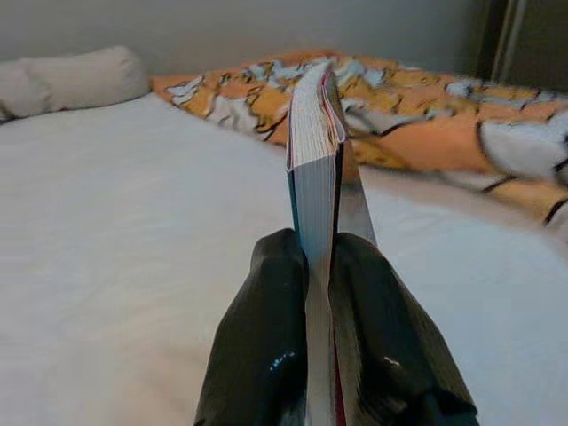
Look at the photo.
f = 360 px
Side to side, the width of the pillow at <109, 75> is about 13 cm.
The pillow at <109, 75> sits 93 cm from the camera.
